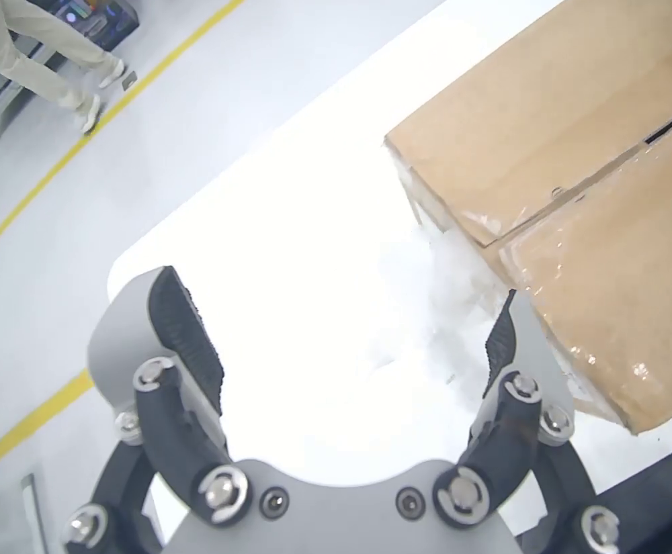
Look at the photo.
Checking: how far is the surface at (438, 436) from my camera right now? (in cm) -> 32.4 cm
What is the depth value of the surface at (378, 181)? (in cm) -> 42.1 cm
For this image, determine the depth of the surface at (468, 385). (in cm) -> 32.5 cm
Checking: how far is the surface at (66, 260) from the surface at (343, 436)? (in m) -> 1.914 m
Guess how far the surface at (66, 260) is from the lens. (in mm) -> 1633 mm
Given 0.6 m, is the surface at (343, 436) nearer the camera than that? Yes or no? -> yes
